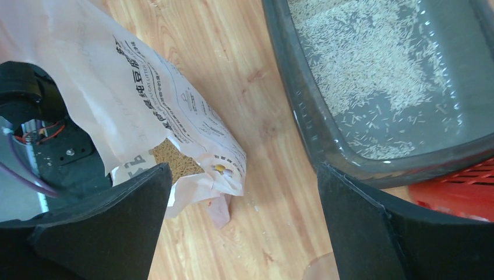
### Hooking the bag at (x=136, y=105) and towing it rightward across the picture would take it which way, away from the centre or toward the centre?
toward the centre

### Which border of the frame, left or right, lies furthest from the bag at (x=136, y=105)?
right

